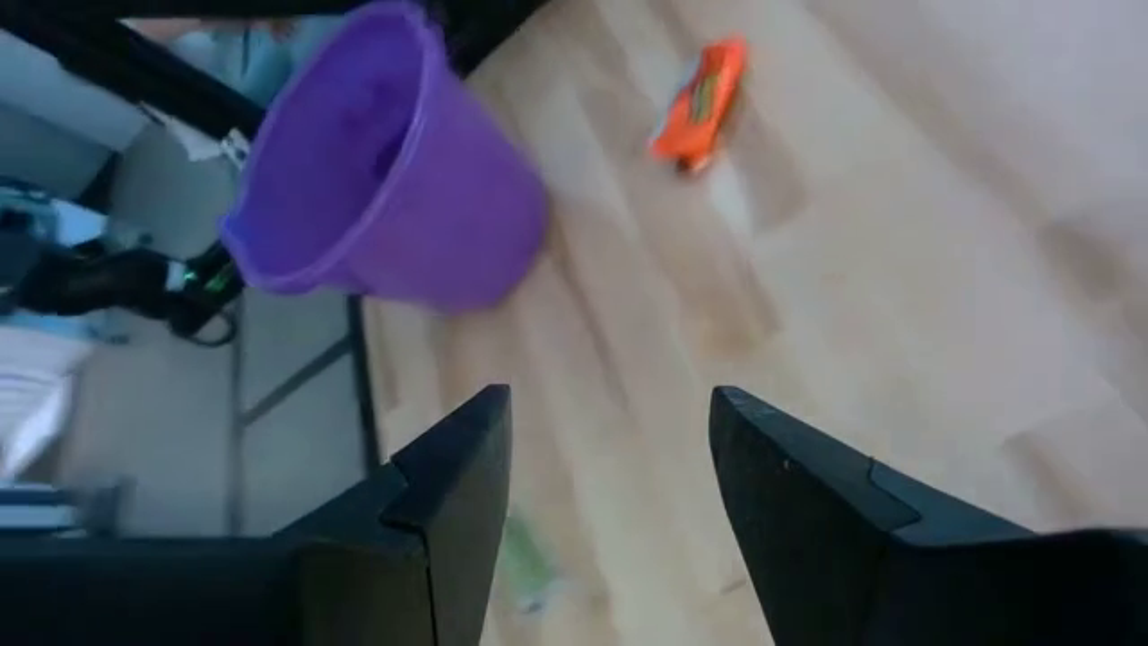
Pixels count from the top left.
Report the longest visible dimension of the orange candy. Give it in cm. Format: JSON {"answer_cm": 7.9}
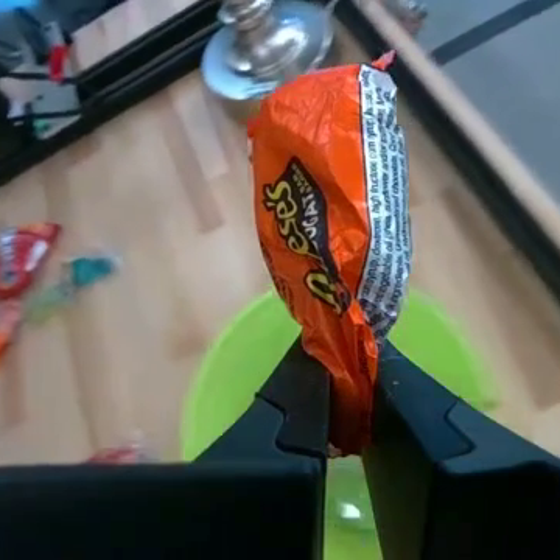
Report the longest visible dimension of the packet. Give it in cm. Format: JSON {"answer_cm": 7.0}
